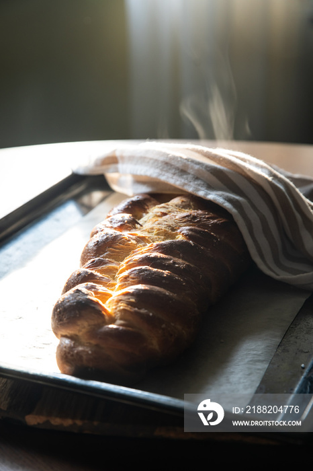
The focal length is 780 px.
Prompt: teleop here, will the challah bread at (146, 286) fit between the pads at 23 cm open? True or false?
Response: True.

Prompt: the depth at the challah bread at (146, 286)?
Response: 80.1 cm.

